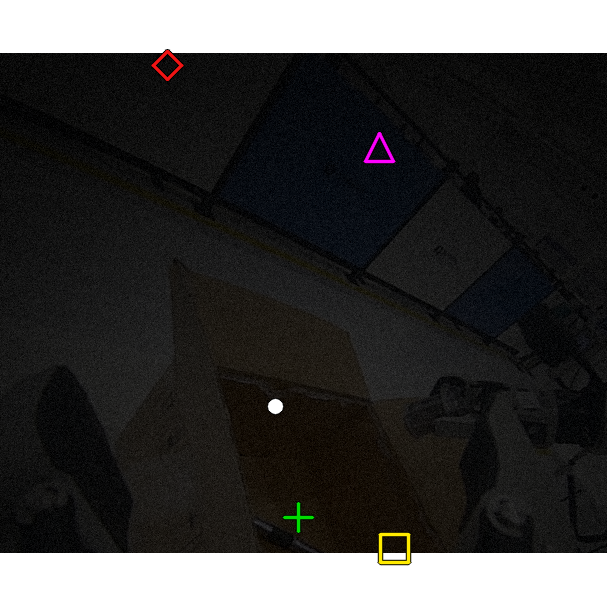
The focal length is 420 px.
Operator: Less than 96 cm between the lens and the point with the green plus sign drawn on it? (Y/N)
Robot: Y.
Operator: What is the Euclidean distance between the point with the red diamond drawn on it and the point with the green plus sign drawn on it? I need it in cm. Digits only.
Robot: 217.5
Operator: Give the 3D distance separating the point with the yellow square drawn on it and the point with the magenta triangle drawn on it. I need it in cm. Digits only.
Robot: 264.9
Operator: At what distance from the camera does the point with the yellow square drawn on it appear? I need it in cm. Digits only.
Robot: 47.1
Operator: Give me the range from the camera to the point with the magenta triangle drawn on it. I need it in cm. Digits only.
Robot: 277.6
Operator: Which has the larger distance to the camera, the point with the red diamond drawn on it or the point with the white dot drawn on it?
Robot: point with the red diamond drawn on it
